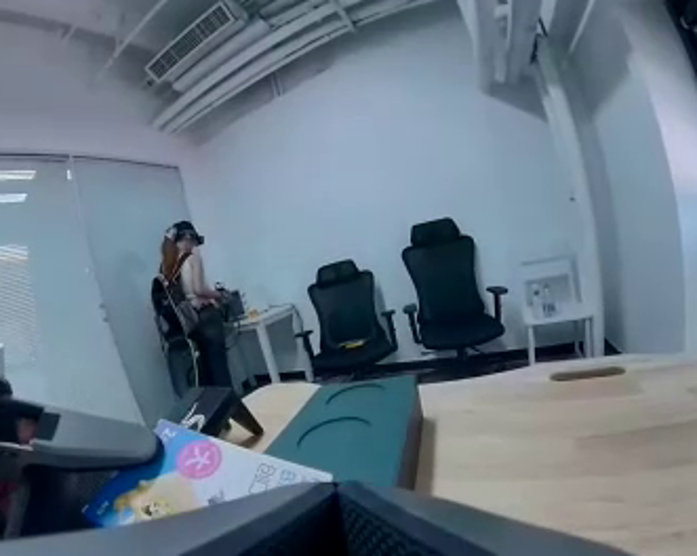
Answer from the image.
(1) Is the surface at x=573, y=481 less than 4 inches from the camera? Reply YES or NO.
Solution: NO
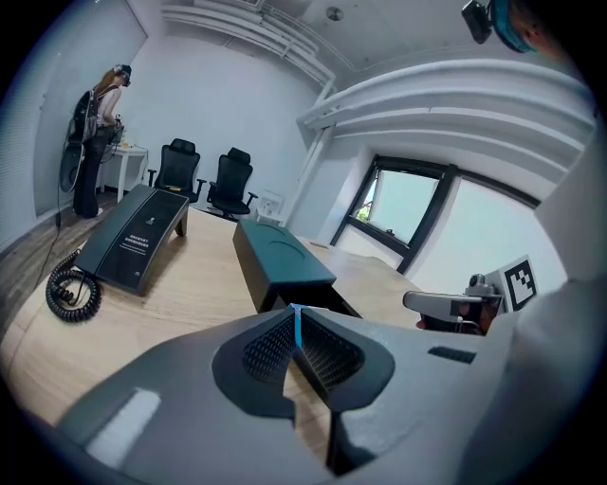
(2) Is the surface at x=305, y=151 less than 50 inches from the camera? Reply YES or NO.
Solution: NO
